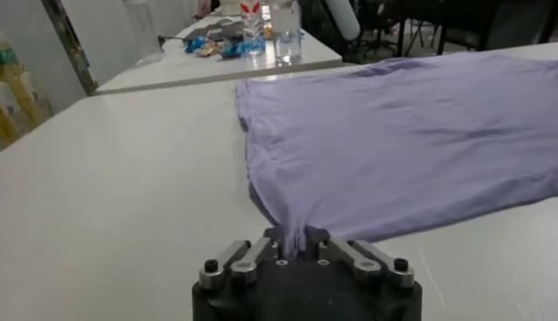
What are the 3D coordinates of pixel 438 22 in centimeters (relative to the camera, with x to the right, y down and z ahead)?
(130.7, -116.7, 233.0)

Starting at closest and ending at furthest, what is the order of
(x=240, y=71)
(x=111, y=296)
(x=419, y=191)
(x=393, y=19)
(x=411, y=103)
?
1. (x=111, y=296)
2. (x=419, y=191)
3. (x=411, y=103)
4. (x=240, y=71)
5. (x=393, y=19)

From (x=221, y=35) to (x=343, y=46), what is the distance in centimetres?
158.8

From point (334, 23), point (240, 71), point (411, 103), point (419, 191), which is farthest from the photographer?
point (334, 23)

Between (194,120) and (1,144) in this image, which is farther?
(1,144)

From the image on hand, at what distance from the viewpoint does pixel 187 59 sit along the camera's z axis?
87.1cm

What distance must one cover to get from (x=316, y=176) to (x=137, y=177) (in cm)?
20.2

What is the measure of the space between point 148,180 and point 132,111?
0.26m

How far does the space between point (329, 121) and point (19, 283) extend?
0.35m

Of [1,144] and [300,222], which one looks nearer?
[300,222]

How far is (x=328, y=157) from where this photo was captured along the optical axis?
1.036ft

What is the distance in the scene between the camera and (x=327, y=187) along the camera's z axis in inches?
10.77

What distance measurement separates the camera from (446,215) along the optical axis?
0.23m

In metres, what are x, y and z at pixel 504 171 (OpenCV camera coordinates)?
(0.211, 0.006, 0.266)

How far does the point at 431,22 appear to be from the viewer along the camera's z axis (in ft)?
7.95

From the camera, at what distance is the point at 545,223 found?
21.4 centimetres

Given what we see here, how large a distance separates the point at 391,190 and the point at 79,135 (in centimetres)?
45.8

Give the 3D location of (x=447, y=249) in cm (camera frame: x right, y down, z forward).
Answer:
(12.0, 6.0, 20.3)

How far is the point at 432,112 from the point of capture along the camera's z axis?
38.6 centimetres

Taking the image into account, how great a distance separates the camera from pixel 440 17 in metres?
2.29

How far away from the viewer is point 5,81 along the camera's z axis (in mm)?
591

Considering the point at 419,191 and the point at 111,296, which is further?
the point at 419,191

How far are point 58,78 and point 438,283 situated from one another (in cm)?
90.2
